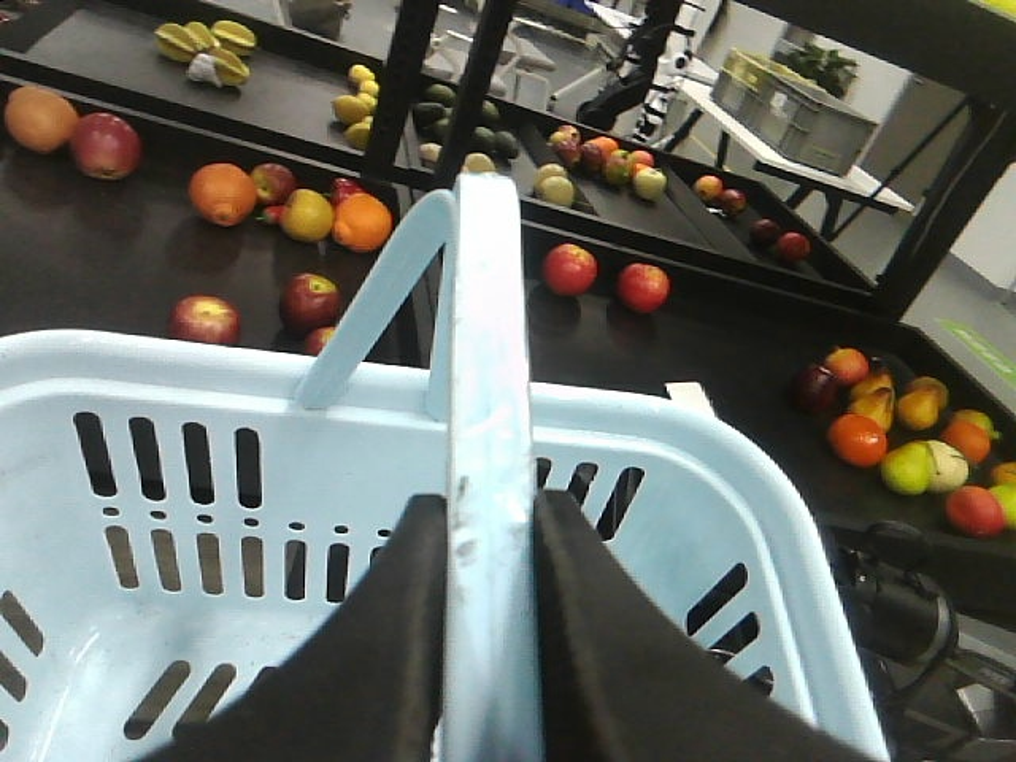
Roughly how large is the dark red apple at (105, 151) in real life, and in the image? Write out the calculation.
Real span ≈ 9.2 cm
Edges: (105, 113), (105, 178)
Span in pixels = 178 - 113 = 65 px
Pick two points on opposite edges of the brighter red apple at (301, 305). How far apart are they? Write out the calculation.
Real span ≈ 7.2 cm
Edges: (280, 305), (338, 305)
Span in pixels = 338 - 280 = 58 px
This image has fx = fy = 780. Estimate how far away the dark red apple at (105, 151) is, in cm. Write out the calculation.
Depth = focal length · real span / span in pixels = 780 · 9.2 / 65 = 110.4 cm
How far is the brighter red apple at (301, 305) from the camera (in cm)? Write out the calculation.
Depth = focal length · real span / span in pixels = 780 · 7.2 / 58 = 96.8 cm
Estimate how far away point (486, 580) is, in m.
0.110
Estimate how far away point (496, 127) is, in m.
2.107
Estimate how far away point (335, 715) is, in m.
0.064
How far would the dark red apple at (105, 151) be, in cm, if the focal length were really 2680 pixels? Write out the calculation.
Depth = focal length · real span / span in pixels = 2680 · 9.2 / 65 = 379.3 cm
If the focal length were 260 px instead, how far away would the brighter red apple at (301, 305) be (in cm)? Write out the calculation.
Depth = focal length · real span / span in pixels = 260 · 7.2 / 58 = 32.3 cm
